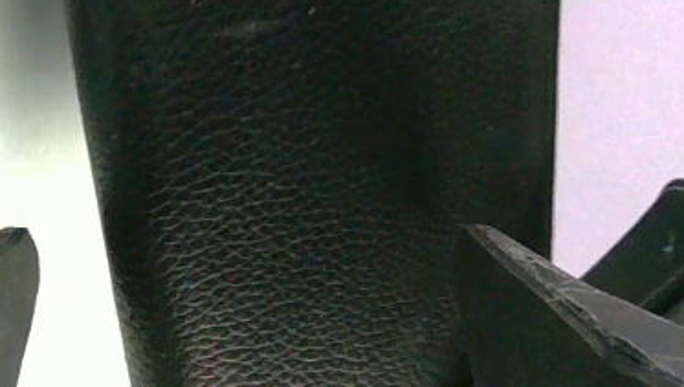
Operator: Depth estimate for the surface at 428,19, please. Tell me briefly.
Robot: Depth: 0.144 metres.
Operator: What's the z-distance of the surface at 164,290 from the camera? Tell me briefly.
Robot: Somewhere near 0.127 metres.
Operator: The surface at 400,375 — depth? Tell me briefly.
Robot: I'd say 0.169 metres.
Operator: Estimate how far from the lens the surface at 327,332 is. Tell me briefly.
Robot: It's about 0.150 metres away.
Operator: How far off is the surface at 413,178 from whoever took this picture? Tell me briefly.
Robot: The camera is 0.153 metres from the surface at 413,178.
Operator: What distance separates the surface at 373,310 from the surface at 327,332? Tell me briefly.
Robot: About 0.011 metres.
